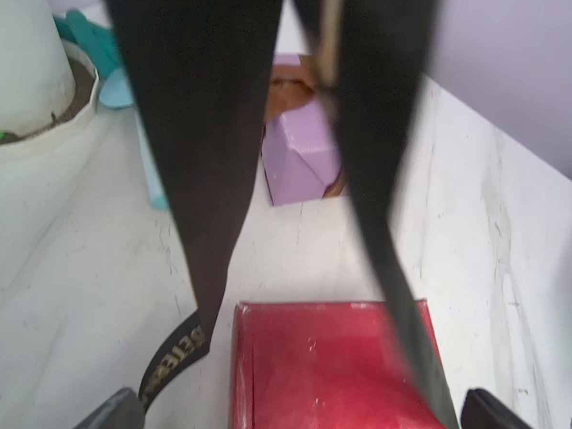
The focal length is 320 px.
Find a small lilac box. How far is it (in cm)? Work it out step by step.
Position in the image: (299, 148)
Endpoints: (289, 111), (310, 199)
Size in the image = sqrt((310 - 289)^2 + (199 - 111)^2) = 90 px
True size ≈ 8.5 cm
Depth = focal length * true size / size in the image = 320 * 8.5 / 90 = 30.2 cm
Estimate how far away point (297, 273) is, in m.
0.313
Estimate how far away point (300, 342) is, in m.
0.204
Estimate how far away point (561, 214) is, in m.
0.434
